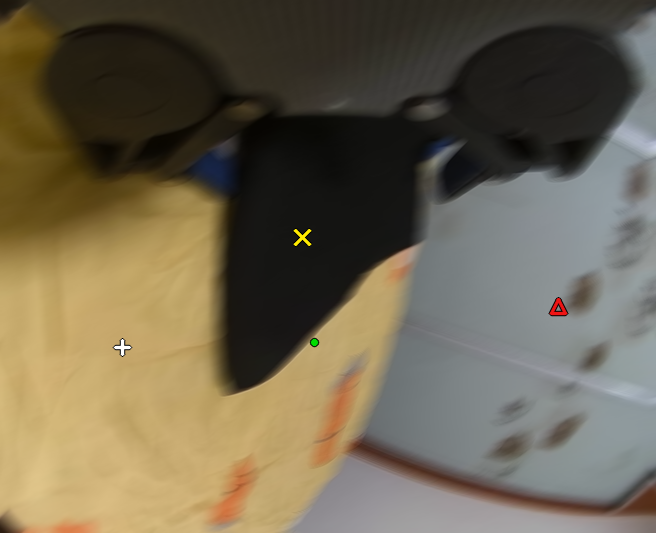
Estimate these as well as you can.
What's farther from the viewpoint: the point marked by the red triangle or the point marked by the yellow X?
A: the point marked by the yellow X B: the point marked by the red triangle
B
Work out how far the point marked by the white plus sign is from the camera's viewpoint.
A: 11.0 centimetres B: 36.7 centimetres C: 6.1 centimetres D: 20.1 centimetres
A
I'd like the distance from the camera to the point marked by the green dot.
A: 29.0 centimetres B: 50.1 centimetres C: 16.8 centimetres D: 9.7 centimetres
A
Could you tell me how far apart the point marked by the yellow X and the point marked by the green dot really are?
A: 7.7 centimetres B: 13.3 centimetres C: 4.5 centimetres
B
